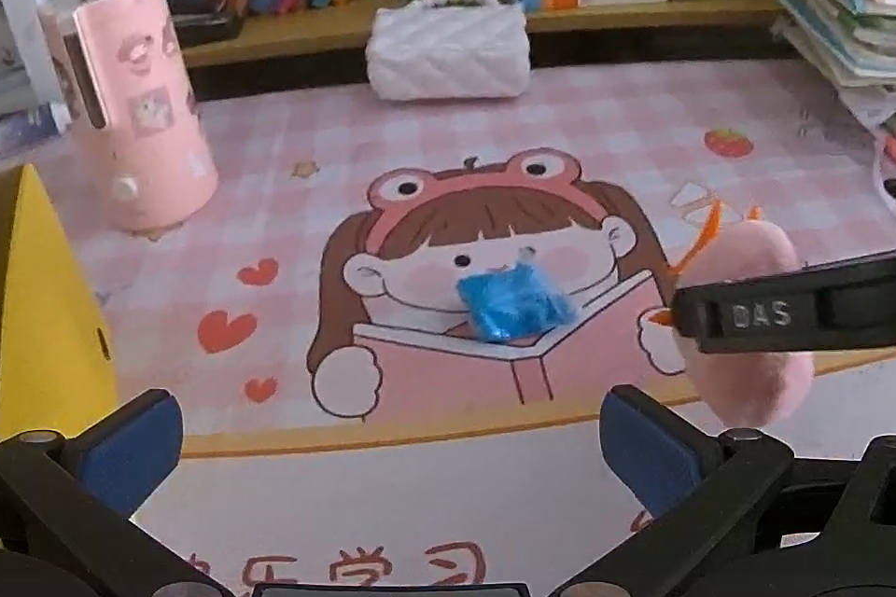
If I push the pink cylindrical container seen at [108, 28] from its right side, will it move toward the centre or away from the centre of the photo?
Away from the centre.
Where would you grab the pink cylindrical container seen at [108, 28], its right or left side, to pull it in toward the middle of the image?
Right.
